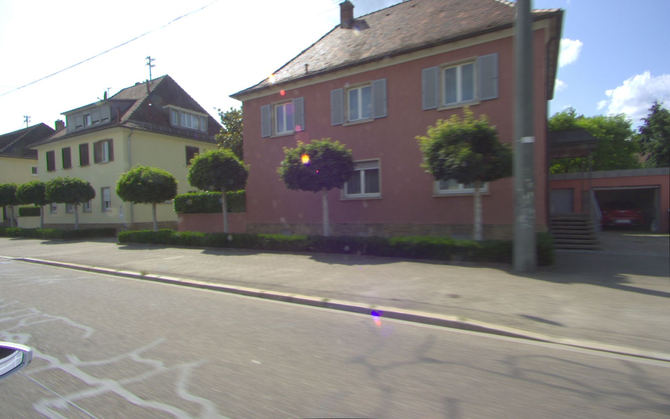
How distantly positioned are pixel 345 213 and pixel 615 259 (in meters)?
8.65

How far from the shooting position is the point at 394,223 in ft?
42.3

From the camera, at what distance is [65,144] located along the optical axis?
2580 cm

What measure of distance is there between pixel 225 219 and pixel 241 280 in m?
7.32

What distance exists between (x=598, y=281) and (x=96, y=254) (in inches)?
576

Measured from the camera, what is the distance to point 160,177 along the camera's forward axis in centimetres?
1581

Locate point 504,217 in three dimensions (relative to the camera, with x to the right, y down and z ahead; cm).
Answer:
(544, 3, 1103)

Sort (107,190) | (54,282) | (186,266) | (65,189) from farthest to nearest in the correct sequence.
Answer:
(107,190) → (65,189) → (186,266) → (54,282)

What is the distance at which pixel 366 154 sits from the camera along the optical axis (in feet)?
44.0

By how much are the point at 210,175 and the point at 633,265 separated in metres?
13.2

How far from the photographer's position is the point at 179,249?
13059 millimetres

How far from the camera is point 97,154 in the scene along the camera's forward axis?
2350cm

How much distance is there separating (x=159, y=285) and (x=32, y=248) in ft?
40.4

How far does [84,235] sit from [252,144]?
1203 centimetres

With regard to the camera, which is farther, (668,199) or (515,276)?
(668,199)

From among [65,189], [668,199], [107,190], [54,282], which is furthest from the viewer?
[107,190]

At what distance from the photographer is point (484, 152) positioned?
9001 millimetres

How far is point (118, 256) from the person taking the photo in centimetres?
1137

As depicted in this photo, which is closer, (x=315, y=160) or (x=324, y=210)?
(x=315, y=160)

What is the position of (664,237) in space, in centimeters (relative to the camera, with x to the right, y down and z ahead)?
(1362, 85, 1420)

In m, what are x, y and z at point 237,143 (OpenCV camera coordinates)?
(-5.45, -3.86, 19.00)

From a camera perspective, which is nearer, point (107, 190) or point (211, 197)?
point (211, 197)

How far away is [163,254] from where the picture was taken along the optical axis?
11741mm
